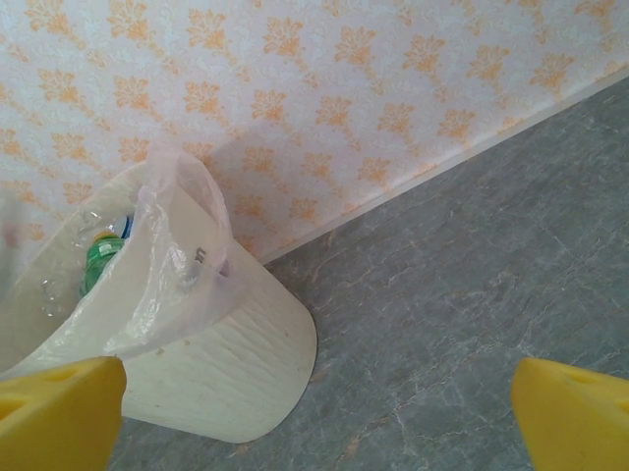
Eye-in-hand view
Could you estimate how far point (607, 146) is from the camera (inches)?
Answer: 18.0 inches
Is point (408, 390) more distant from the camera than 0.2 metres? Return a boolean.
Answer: true
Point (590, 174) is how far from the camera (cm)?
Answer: 44.8 centimetres
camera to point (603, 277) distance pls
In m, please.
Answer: 0.375 metres
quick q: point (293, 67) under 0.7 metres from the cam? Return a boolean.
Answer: true
